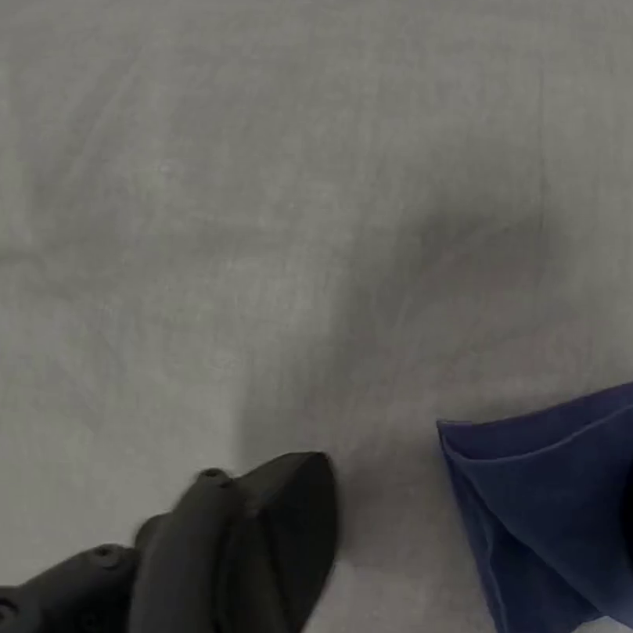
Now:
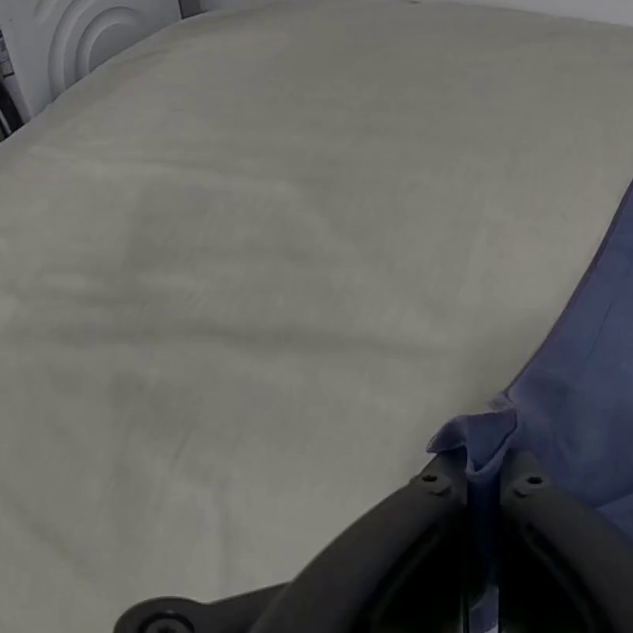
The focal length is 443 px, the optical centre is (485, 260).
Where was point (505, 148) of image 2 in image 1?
out of view
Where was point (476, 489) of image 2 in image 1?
on the gripper
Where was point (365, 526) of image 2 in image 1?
on the gripper
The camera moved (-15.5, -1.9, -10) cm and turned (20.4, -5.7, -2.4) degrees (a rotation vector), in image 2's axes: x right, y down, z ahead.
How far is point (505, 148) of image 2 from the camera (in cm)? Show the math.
Match in image 1: out of view, so can't triangulate
Depth by eye: about 37.1 cm
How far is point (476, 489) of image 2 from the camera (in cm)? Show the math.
Match in image 1: it moves with the camera, so can't triangulate
Depth by eye: about 9.1 cm
